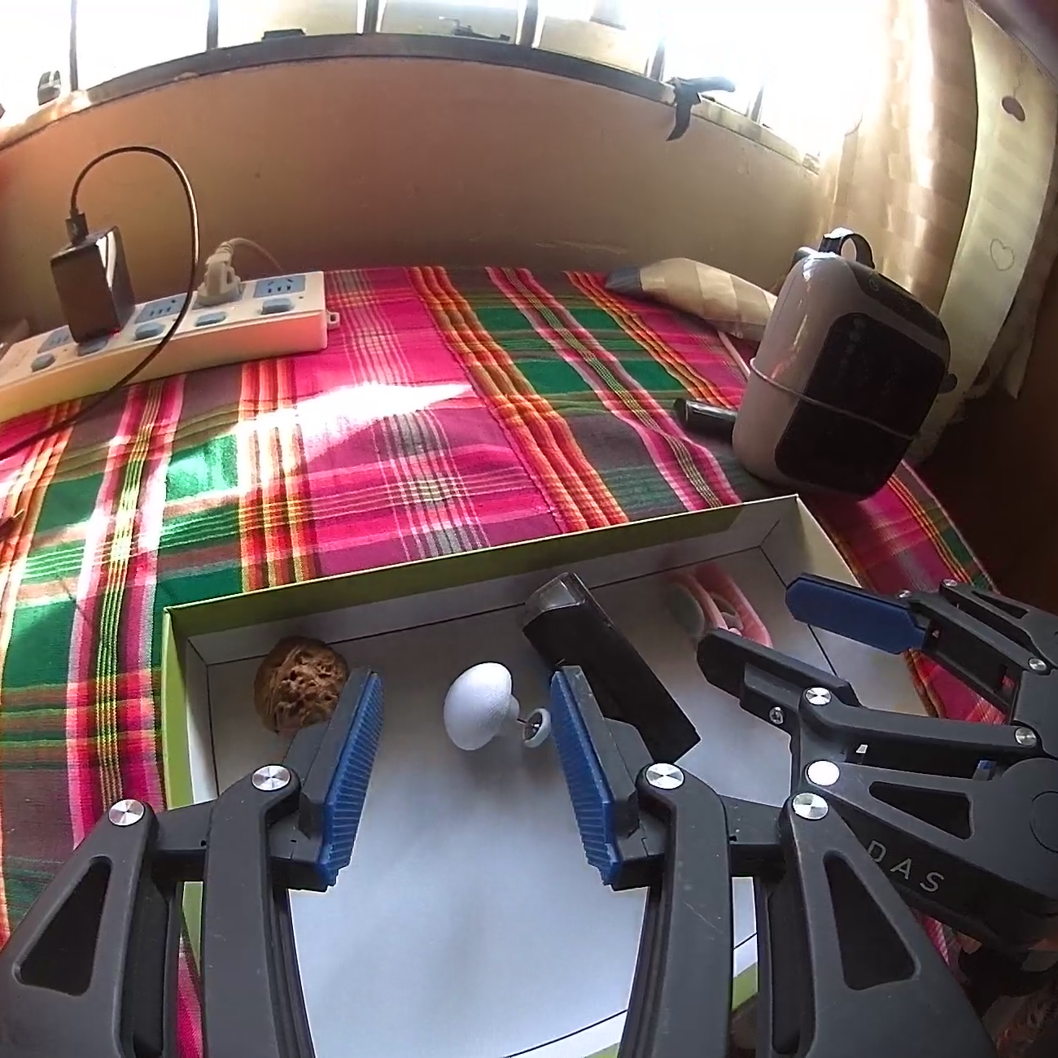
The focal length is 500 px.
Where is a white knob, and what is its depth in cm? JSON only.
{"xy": [478, 704], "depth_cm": 12.9}
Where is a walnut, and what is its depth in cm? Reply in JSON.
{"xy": [300, 686], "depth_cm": 12.5}
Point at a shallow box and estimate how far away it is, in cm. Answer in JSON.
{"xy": [481, 561], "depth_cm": 14.7}
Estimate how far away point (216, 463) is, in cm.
20.6
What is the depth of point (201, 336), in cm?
24.0
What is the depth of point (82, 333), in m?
0.225
